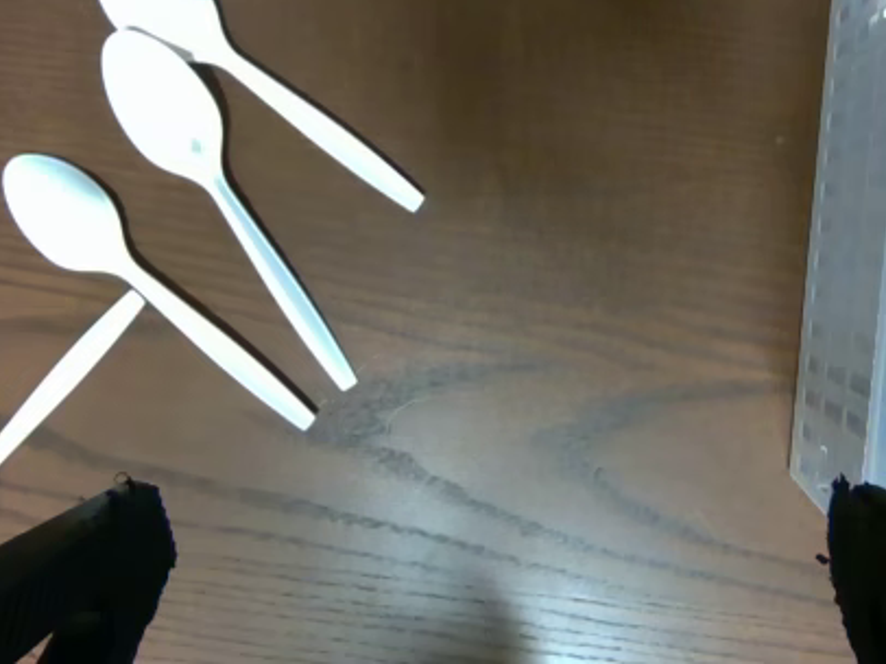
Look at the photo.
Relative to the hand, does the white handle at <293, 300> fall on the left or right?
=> left
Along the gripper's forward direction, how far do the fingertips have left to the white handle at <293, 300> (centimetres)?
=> ~18.7 centimetres
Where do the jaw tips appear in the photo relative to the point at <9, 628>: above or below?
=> above
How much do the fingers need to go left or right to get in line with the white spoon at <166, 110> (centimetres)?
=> 13.0 centimetres left
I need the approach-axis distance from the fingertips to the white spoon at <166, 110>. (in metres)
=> ~0.214 metres
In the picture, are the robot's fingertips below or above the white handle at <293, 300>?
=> below
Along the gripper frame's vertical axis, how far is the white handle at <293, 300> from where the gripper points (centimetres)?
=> 6.7 centimetres down
